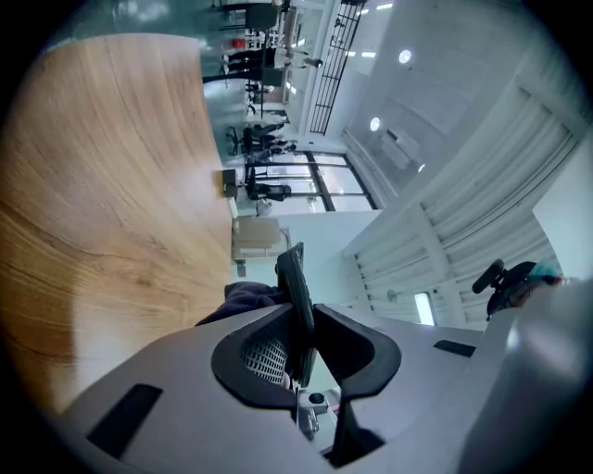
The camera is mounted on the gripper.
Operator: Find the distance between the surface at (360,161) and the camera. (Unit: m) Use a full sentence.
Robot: From the lens, the surface at (360,161) is about 5.2 m away.
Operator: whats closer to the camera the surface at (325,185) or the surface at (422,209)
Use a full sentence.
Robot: Of the two, the surface at (325,185) and the surface at (422,209), the one nearest the camera is the surface at (422,209).
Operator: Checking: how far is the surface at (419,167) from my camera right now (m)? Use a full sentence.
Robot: The distance from the camera to the surface at (419,167) is 3.2 m.
